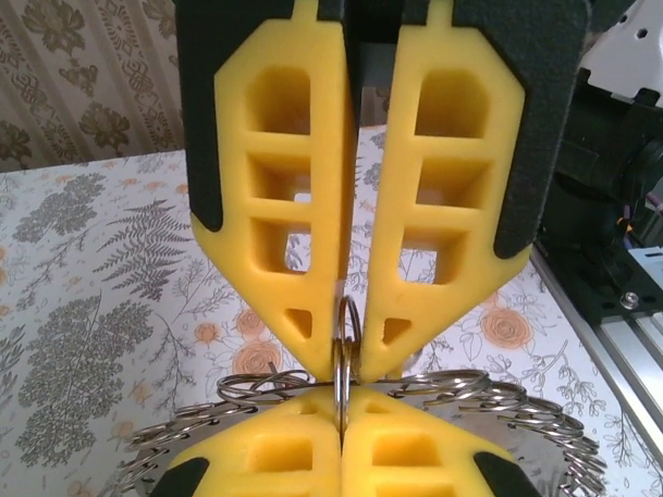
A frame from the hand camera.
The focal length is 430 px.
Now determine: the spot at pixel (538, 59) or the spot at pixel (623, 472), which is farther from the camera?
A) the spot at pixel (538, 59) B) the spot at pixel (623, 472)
B)
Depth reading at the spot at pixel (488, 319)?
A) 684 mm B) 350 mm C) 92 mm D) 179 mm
B)
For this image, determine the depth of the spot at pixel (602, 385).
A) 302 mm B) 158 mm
A)
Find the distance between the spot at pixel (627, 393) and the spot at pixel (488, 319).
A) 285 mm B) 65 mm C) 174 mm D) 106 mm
D)
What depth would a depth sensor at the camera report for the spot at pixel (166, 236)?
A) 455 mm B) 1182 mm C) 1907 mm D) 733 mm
A)
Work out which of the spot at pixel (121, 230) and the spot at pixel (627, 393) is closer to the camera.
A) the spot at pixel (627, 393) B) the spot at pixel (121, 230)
A)
